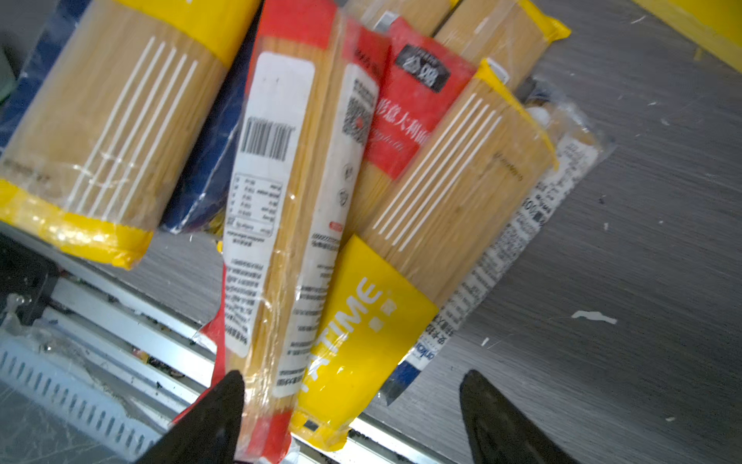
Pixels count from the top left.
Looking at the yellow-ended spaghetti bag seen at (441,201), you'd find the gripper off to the left in this shot.
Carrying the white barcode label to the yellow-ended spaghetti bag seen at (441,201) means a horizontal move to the right in the frame.
